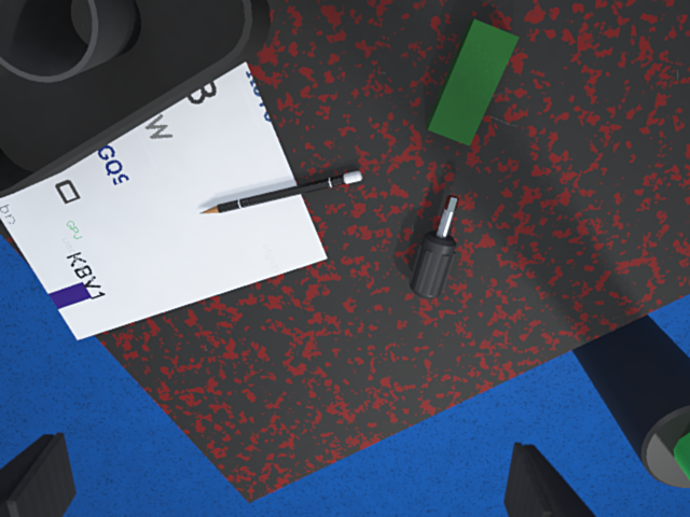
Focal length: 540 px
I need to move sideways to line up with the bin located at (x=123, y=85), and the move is 142 millimetres to the left.
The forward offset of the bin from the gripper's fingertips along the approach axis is 298 millimetres.
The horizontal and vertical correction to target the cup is 168 millimetres to the left and 92 millimetres up.
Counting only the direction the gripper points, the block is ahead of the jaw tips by 270 millimetres.
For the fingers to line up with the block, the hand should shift 93 millimetres to the right.
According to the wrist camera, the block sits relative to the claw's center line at 65 millimetres up.
